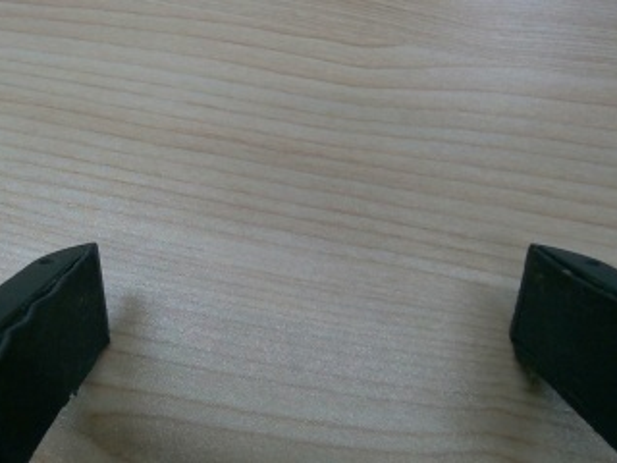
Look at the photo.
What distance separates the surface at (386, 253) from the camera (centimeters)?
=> 10.6 centimeters
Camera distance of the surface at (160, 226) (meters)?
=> 0.104 meters
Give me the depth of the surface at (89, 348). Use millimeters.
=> 76 millimeters
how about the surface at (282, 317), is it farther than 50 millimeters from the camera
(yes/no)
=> yes
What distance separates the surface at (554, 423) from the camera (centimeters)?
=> 9.1 centimeters
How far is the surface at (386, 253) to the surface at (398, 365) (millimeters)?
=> 27 millimeters
